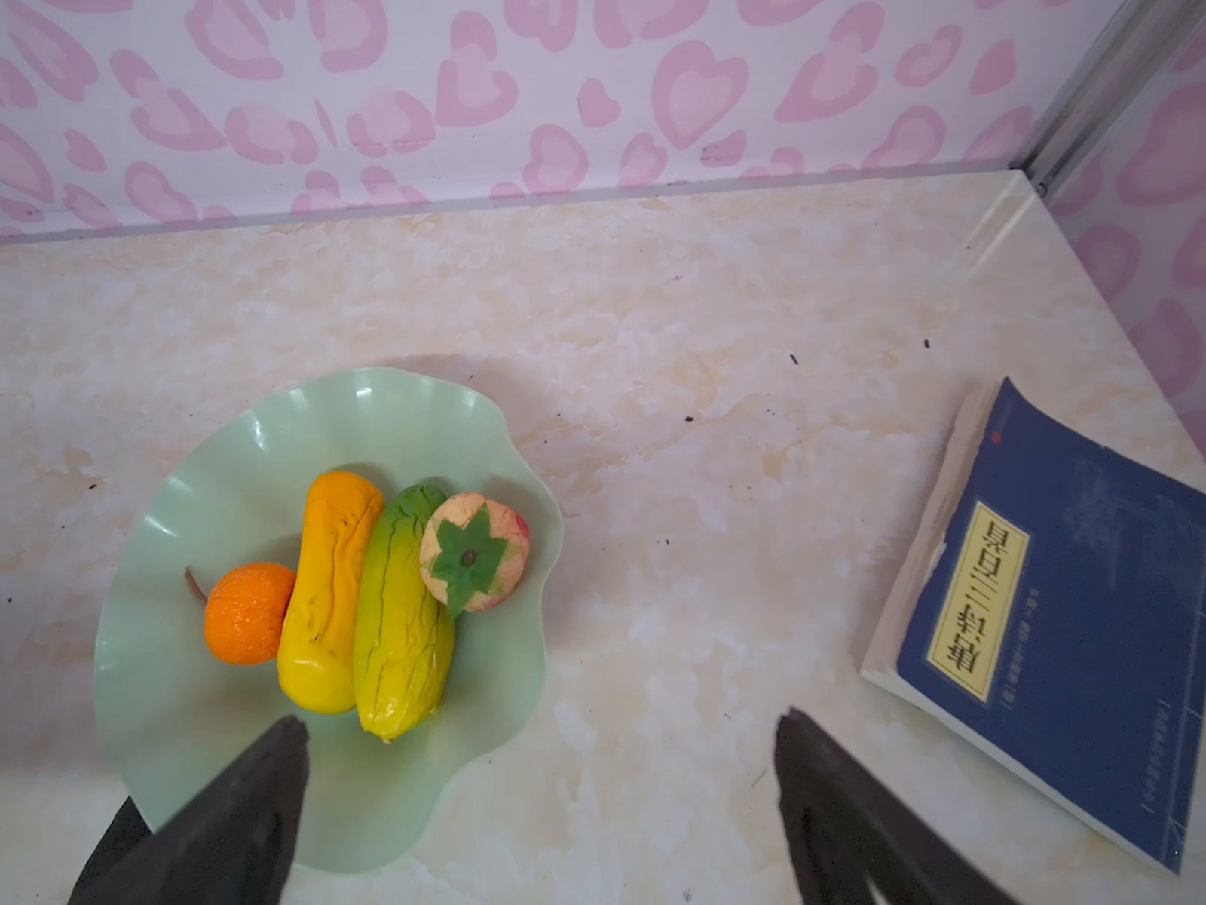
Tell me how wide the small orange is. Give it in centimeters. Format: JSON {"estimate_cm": 3.7}
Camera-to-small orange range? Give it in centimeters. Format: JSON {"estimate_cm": 25.0}
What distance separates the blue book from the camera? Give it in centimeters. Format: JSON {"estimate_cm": 24.7}
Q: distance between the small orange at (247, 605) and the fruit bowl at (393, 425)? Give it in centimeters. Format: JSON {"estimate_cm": 11.6}
